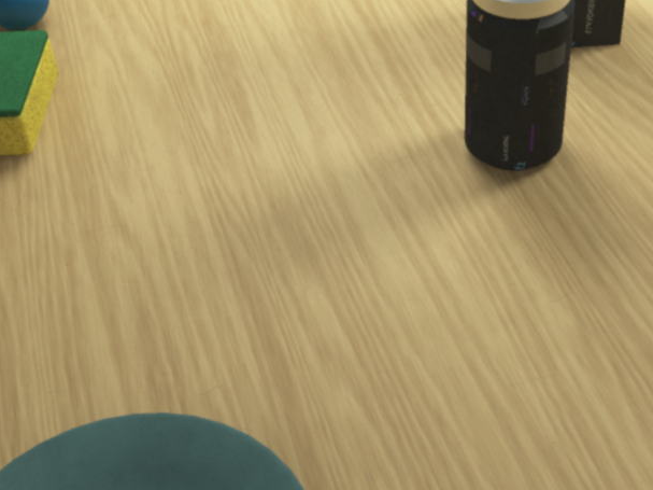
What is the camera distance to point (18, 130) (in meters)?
0.811

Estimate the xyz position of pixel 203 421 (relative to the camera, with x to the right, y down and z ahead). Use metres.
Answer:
(-0.065, 0.094, 0.601)

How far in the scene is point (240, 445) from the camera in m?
0.590

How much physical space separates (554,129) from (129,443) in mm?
353

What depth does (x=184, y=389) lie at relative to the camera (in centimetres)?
65.0

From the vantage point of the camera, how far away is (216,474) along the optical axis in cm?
58.9

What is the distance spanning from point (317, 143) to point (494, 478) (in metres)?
0.313

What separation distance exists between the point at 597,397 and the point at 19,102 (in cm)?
45.2

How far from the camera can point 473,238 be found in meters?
0.727

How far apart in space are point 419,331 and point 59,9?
49.2 cm

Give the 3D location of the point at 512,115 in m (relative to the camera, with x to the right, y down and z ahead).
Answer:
(0.123, -0.085, 0.737)

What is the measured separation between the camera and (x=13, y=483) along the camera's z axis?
23.05 inches

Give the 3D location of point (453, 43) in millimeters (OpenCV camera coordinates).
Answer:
(102, -162, 899)

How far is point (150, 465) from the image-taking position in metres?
0.598

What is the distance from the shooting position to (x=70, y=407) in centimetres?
64.7

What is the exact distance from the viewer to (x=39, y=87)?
84.8 centimetres
